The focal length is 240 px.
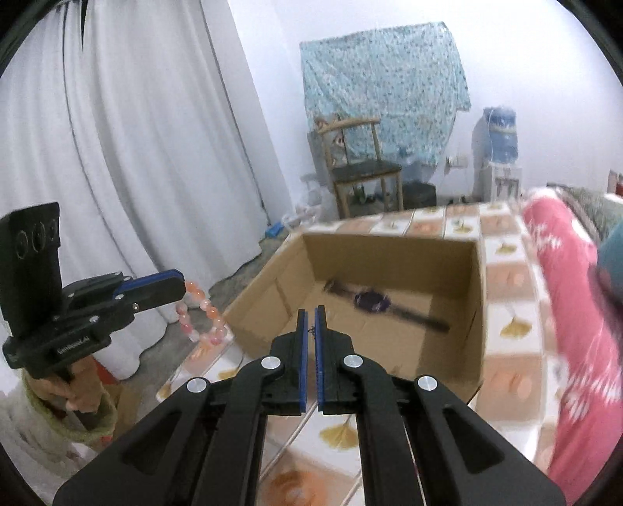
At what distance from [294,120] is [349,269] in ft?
5.70

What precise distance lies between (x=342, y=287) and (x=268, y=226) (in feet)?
5.29

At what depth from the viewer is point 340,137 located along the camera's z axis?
1.72m

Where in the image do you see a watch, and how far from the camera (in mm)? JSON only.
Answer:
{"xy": [373, 301], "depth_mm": 380}

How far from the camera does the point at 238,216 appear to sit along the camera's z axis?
1599mm

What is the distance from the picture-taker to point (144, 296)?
0.13m

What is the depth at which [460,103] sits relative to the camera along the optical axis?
121.3 cm

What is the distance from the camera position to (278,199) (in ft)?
6.01

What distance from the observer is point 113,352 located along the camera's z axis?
0.90 meters

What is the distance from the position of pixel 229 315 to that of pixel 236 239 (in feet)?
4.43

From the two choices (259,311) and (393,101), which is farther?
(393,101)

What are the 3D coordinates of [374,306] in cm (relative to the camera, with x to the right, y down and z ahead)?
(10.7, 7.9, 37.3)

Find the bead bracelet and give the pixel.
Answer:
[200, 317]

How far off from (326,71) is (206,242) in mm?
1645

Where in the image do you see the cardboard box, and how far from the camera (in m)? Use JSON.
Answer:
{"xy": [393, 256], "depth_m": 0.371}

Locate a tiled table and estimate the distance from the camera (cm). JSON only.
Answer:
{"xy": [510, 315], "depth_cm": 25.9}

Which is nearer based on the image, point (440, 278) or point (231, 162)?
point (440, 278)

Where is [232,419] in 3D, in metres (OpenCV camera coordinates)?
(-0.021, 0.044, 0.052)

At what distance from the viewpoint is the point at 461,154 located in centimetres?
144.7

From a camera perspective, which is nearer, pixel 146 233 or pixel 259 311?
pixel 259 311

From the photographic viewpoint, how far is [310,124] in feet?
6.17
